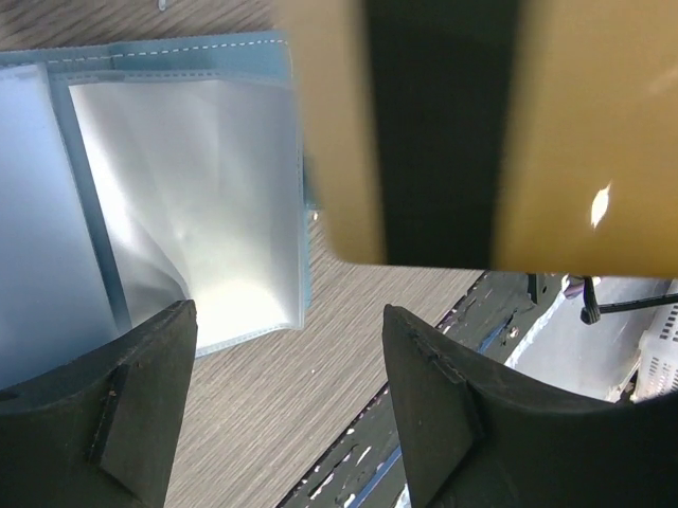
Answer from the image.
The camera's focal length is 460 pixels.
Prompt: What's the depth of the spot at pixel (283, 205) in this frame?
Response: Approximately 6.4 inches.

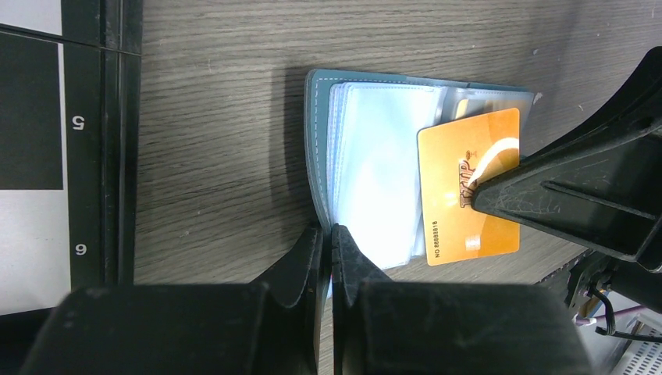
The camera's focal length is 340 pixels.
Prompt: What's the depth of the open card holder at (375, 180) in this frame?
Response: Approximately 6.1 inches.

